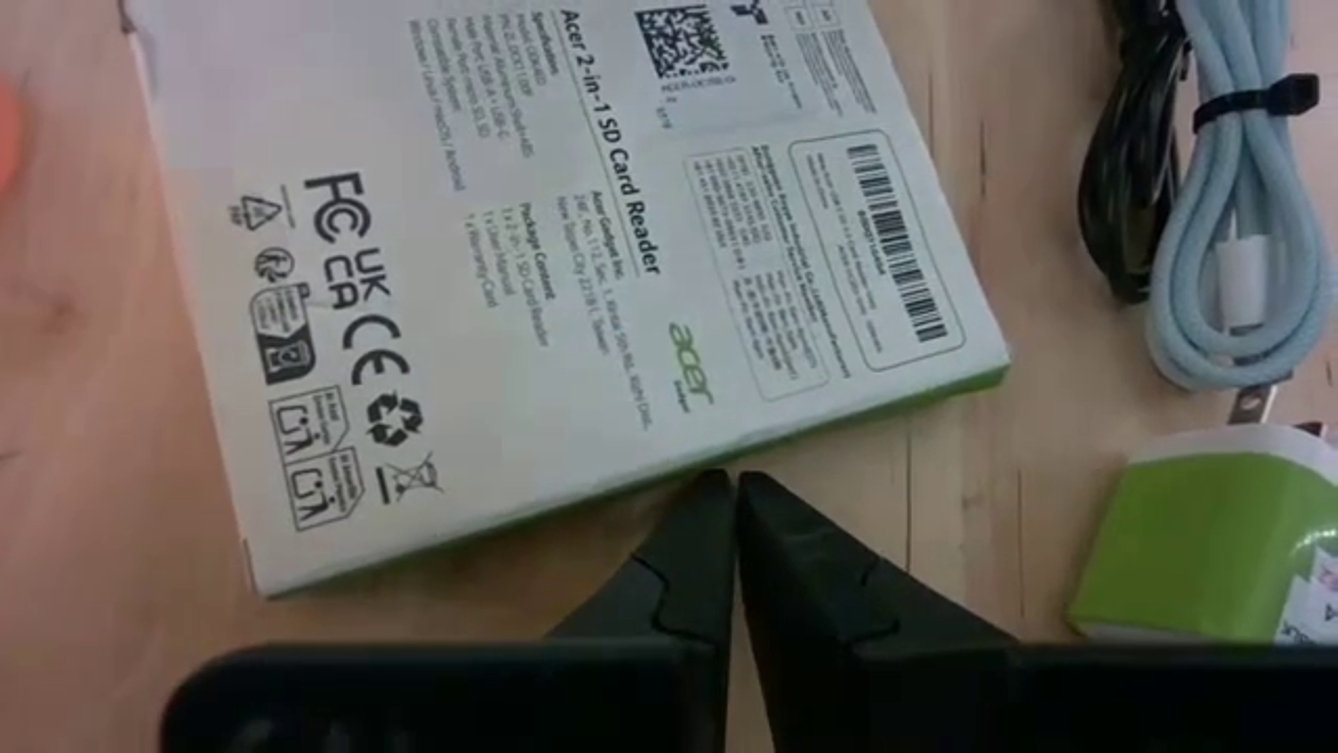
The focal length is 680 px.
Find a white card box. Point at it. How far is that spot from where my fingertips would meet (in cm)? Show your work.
Where the fingertips would meet: pixel (737, 501), depth ≈ 11.0 cm
White card box: pixel (567, 252), depth ≈ 10.0 cm
Ahead = object depth - fingertip depth = 10.0 - 11.0 = -1.0 cm
Right of the fingertips ≈ -2.6 cm
Down from the fingertips ≈ -3.8 cm
Total distance = sqrt(ahead^2 + right^2 + down^2) = sqrt((-1.0)^2 + (-2.6)^2 + (-3.8)^2) = 4.7 cm
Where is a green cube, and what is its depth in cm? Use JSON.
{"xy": [1213, 553], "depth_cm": 10.1}
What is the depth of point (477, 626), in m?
0.096
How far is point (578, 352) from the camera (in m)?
0.098
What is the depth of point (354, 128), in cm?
9.6
